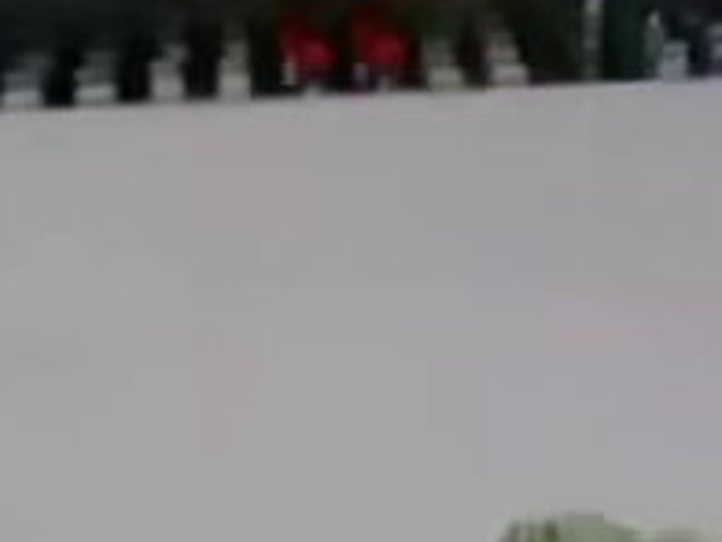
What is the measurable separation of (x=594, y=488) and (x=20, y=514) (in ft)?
0.48

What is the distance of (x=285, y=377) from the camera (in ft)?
1.22

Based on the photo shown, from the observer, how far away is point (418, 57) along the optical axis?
4.554 feet

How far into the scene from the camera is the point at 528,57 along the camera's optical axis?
139.0 centimetres

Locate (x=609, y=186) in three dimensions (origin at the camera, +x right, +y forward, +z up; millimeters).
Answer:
(101, 483, 34)

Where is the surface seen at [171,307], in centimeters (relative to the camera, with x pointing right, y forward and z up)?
(-6.1, 41.5, -1.3)

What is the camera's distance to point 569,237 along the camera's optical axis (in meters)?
0.45

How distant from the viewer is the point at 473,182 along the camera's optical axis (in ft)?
1.61

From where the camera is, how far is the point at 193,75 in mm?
1363

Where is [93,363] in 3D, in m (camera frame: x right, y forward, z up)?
(-0.080, 0.387, -0.029)

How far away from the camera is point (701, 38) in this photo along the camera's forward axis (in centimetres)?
142.8

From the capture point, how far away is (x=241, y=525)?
0.31m

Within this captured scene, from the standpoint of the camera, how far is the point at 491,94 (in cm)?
57.7
